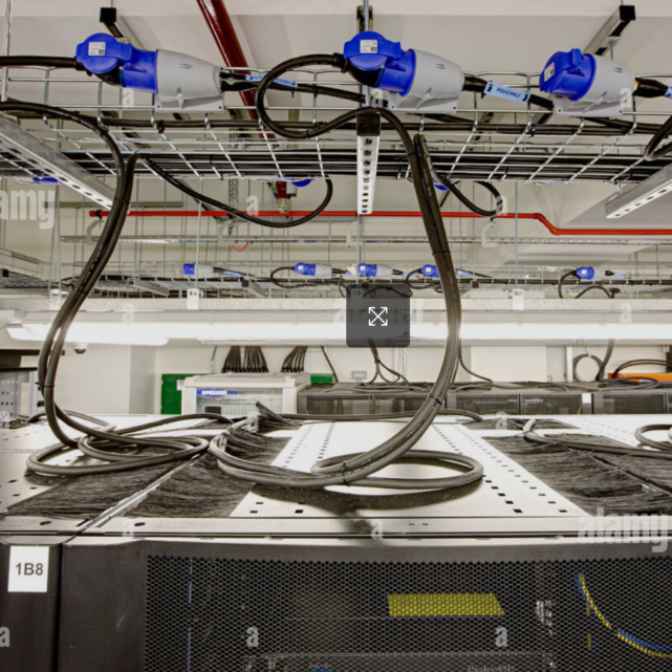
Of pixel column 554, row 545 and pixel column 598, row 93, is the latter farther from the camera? yes
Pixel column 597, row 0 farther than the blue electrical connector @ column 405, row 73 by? 14.0 in
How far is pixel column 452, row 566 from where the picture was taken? 17.6 in
